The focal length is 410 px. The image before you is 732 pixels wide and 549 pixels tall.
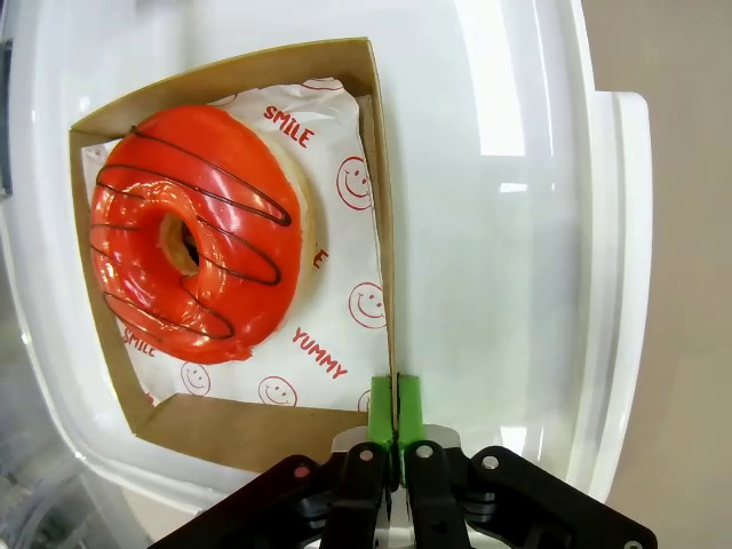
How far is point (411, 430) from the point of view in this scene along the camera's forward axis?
11.0 cm

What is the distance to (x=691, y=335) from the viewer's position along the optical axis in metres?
0.124

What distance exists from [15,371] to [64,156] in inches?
5.56

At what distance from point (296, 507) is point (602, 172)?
11.9cm

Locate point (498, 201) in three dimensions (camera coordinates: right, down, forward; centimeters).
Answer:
(4.3, -2.6, 12.8)

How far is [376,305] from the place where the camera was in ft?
0.486

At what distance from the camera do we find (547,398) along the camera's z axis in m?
0.140

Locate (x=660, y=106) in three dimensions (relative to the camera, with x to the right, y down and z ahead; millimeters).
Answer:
(102, -60, 108)

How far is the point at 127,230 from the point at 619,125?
0.513 ft

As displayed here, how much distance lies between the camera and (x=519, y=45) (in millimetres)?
111

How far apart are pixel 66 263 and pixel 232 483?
0.155m

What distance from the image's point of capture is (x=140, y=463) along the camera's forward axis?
207 millimetres

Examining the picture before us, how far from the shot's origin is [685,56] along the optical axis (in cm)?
9.9

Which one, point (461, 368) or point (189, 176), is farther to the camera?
point (461, 368)

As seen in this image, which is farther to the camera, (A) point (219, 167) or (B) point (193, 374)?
(B) point (193, 374)

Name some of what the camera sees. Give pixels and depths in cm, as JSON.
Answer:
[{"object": "square brown cardboard holder", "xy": [230, 427], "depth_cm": 16.7}]

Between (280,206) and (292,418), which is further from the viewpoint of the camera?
(292,418)

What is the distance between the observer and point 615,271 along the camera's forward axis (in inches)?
4.34
